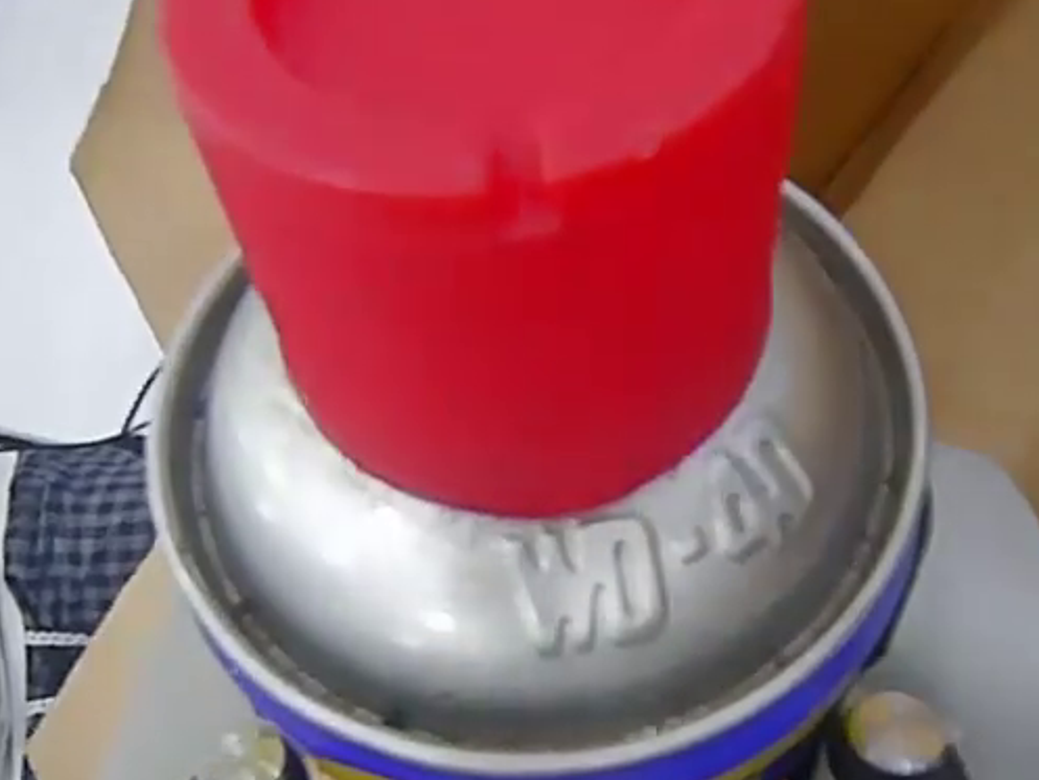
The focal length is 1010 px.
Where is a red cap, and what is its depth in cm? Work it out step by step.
Position in the image: (488, 78)
Edges: (180, 104), (782, 178)
Size in pixels = √((782 - 180)² + (178 - 104)²) = 607 px
Actual size ≈ 3.3 cm
Depth = focal length × actual size / size in pixels = 1010 × 3.3 / 607 = 5.5 cm
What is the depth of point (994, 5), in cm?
26.0
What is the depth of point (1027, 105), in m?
0.256
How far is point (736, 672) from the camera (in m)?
0.074
